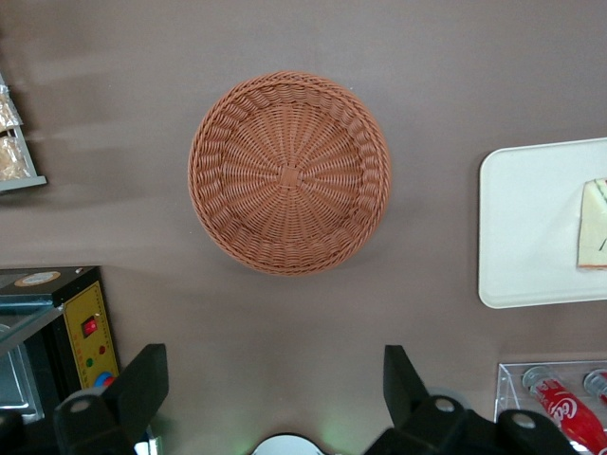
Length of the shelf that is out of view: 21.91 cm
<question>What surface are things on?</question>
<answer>A plain grey-brown tabletop</answer>
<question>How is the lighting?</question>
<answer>The lighting is soft and fairly even, with faint shadows around the objects.</answer>
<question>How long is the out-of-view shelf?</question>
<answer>The out-of-view shelf is 21.91 cm long.</answer>
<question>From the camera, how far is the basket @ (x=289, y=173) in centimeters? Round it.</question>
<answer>57 centimetres</answer>
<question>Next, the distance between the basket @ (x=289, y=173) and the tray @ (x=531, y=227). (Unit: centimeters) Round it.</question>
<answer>40 centimetres</answer>
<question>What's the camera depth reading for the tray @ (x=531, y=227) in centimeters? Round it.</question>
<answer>59 centimetres</answer>
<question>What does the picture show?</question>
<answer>A round wicker basket sits on a grey-brown surface, with a white tray holding a sandwich, red bottles in a clear holder, a black and yellow appliance, and wrapped items on a rack around it, and dark gripper fingers at the bottom.</answer>
